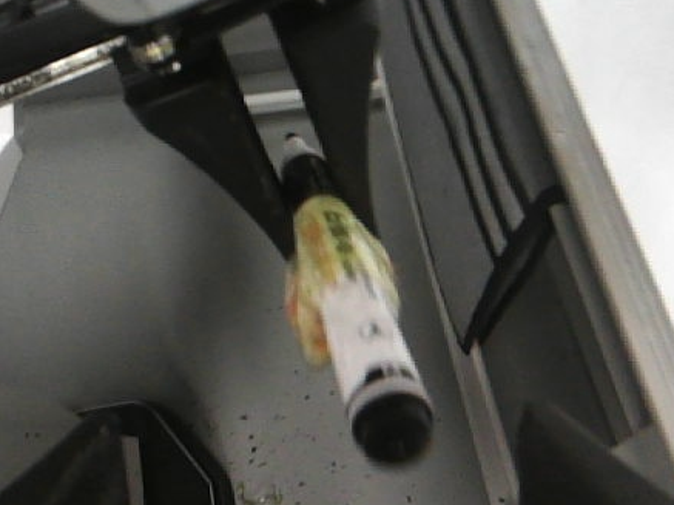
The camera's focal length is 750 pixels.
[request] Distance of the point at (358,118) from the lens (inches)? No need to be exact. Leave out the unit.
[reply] 7
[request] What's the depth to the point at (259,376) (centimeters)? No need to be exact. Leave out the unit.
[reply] 113
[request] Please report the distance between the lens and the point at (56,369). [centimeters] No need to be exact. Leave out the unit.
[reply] 113
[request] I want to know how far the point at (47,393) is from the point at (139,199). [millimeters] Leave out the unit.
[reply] 345
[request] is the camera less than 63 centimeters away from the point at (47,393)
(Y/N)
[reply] N
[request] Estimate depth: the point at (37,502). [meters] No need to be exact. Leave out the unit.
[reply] 0.08
